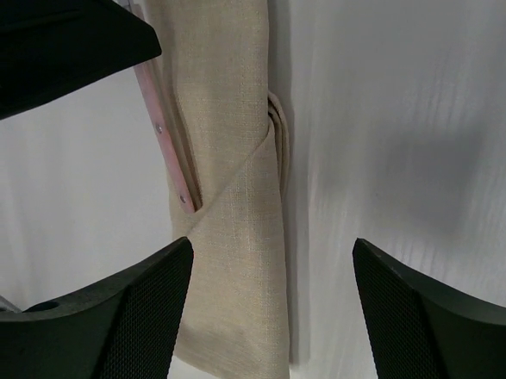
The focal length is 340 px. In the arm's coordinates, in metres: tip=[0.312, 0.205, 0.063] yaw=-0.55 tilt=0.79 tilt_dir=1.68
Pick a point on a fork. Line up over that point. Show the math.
Fork: pixel (168, 146)
Where the gripper would land: (319, 217)
Gap right in the picture ~ -0.089 m
Gap up in the picture ~ 0.036 m
Picture right, in the arm's axes = (cos(yaw), sin(yaw)) = (cos(-0.55), sin(-0.55)) = (0.853, -0.523)
Picture up, in the arm's axes = (-sin(yaw), cos(yaw)) = (0.523, 0.853)
Move = gap right * picture right + gap up * picture up = -0.089 * (0.853, -0.523) + 0.036 * (0.523, 0.853) = (-0.057, 0.077) m
New position = tip + move = (0.312, 0.205) + (-0.057, 0.077) = (0.255, 0.282) m
Length of the move = sqrt((-0.057)**2 + 0.077**2) = 0.096 m
Lined up to begin with (within 0.02 m)? 0.096 >= 0.02, so no
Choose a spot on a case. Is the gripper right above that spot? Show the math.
Case: pixel (237, 293)
Where the gripper would land: (319, 217)
Gap right in the picture ~ -0.044 m
Gap up in the picture ~ -0.051 m
Picture right, in the arm's axes = (cos(yaw), sin(yaw)) = (cos(-0.55), sin(-0.55)) = (0.853, -0.523)
Picture up, in the arm's axes = (-sin(yaw), cos(yaw)) = (0.523, 0.853)
Move = gap right * picture right + gap up * picture up = -0.044 * (0.853, -0.523) + (-0.051) * (0.523, 0.853) = (-0.064, -0.020) m
New position = tip + move = (0.312, 0.205) + (-0.064, -0.020) = (0.248, 0.185) m
Length of the move = sqrt((-0.064)**2 + (-0.020)**2) = 0.067 m
Lined up (within 0.02 m)? 0.067 >= 0.02, so no
